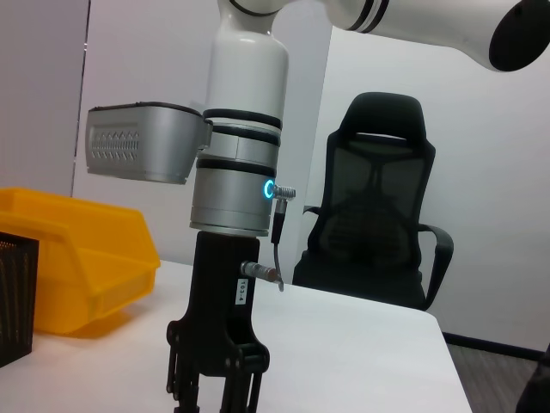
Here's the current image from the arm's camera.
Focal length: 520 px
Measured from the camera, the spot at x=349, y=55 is 2.40 m away.
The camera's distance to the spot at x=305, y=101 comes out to 0.86 m.
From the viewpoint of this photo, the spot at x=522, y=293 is 2.50 m away.
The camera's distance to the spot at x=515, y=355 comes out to 2.57 m.
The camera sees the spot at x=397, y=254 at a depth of 2.20 m.
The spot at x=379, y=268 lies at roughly 2.25 m from the camera.
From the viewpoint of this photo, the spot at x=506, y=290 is 2.50 m away.
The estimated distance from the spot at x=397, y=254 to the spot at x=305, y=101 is 1.48 m.
